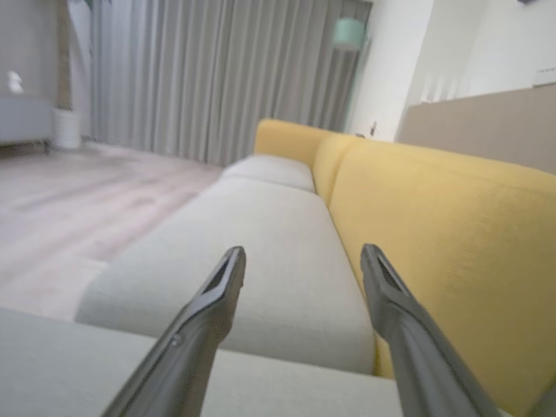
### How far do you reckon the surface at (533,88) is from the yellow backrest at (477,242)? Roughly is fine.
I get 61 centimetres.

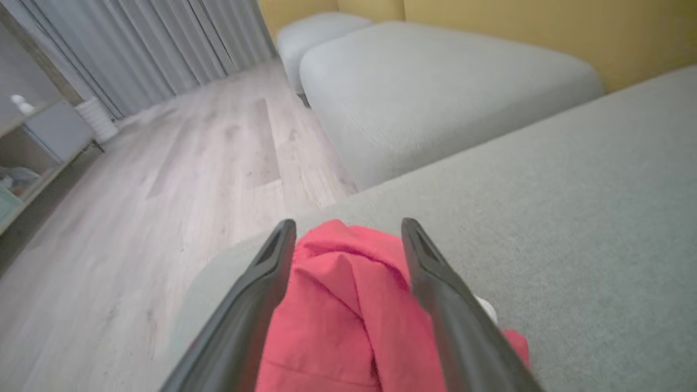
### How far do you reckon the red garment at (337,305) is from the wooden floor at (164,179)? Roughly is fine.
I get 172 centimetres.

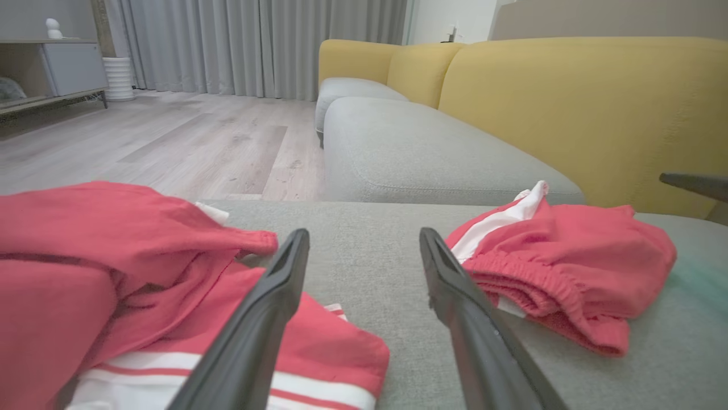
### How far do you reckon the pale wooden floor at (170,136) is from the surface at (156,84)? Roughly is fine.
I get 201 centimetres.

